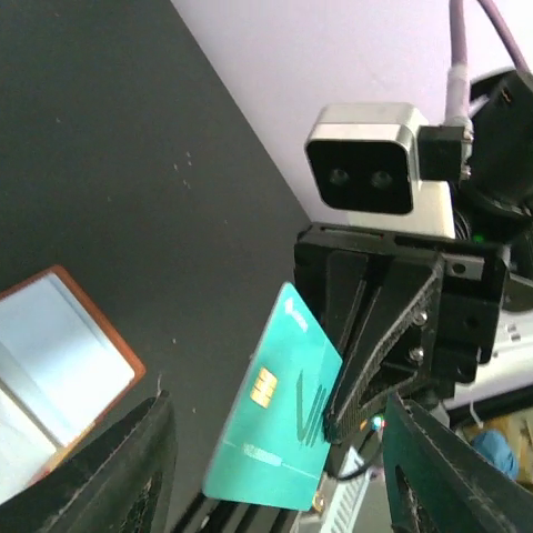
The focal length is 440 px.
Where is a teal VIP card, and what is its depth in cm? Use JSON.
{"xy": [272, 446], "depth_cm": 12.2}
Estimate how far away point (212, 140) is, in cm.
59.5
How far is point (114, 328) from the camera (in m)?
0.34
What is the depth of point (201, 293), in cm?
43.3
